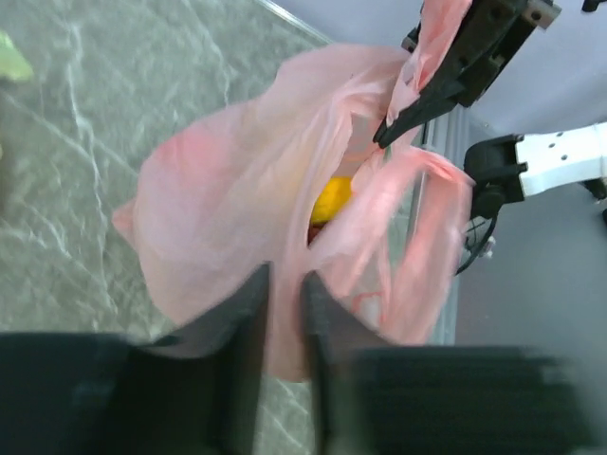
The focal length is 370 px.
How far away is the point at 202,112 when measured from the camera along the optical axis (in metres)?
0.479

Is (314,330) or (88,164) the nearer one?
(314,330)

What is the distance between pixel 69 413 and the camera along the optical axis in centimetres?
3.0

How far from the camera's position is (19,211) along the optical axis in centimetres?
34.8

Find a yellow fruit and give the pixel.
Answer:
(332,199)

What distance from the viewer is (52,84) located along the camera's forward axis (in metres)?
0.410

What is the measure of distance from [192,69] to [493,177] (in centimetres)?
41.8

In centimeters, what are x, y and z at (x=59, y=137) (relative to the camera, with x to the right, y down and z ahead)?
(-25.8, -9.8, 39.0)

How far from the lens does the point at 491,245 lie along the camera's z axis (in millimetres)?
608

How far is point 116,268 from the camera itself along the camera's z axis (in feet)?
1.195

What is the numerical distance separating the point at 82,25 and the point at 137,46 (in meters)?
0.066

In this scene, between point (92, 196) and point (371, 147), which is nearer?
point (371, 147)

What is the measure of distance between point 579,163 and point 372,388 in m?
0.501

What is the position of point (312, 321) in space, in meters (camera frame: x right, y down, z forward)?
(0.003, 0.022, 0.090)

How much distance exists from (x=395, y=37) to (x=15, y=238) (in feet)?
2.142

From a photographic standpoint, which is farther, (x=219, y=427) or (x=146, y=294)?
(x=146, y=294)

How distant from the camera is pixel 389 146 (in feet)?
0.970

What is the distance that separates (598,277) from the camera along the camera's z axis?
711 millimetres
